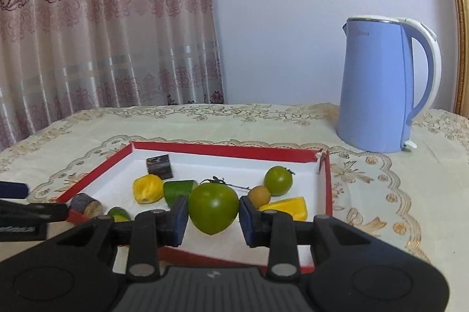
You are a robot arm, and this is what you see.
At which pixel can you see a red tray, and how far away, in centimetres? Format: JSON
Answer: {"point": [227, 150], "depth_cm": 35.8}
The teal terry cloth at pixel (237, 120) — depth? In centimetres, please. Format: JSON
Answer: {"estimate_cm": null}
